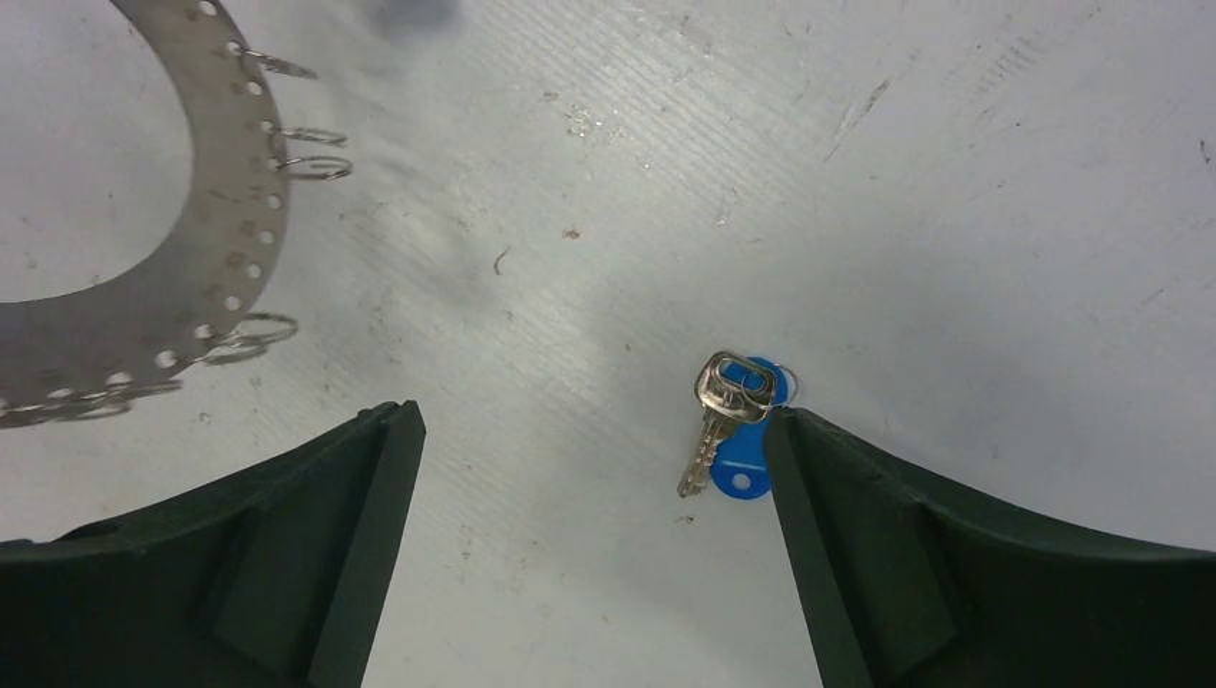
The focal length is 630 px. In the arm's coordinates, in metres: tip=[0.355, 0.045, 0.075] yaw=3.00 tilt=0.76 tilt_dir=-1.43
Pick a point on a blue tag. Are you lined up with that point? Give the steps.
Blue tag: pixel (740, 466)
Going straight down, the gripper lands at: (644, 368)
Offset right in the image: about 0.033 m
Offset up in the image: about -0.032 m
Image right, in the arm's axes = (cos(yaw), sin(yaw)) = (cos(3.00), sin(3.00)) = (-0.990, 0.141)
Image up, in the arm's axes = (-sin(yaw), cos(yaw)) = (-0.141, -0.990)
Move = offset right * image right + offset up * image up = 0.033 * (-0.990, 0.141) + (-0.032) * (-0.141, -0.990) = (-0.028, 0.036) m
Target = tip + move = (0.355, 0.045) + (-0.028, 0.036) = (0.327, 0.081) m
Distance to move = sqrt((-0.028)^2 + 0.036^2) = 0.046 m
Lined up (within 0.02 m)? 0.046 >= 0.02, so no
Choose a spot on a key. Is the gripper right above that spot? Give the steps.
Key: pixel (736, 402)
Going straight down, the gripper lands at: (644, 368)
Offset right in the image: about 0.031 m
Offset up in the image: about -0.009 m
Image right, in the arm's axes = (cos(yaw), sin(yaw)) = (cos(3.00), sin(3.00)) = (-0.990, 0.141)
Image up, in the arm's axes = (-sin(yaw), cos(yaw)) = (-0.141, -0.990)
Move = offset right * image right + offset up * image up = 0.031 * (-0.990, 0.141) + (-0.009) * (-0.141, -0.990) = (-0.029, 0.013) m
Target = tip + move = (0.355, 0.045) + (-0.029, 0.013) = (0.326, 0.058) m
Distance to move = sqrt((-0.029)^2 + 0.013^2) = 0.032 m
Lined up (within 0.02 m)? 0.032 >= 0.02, so no
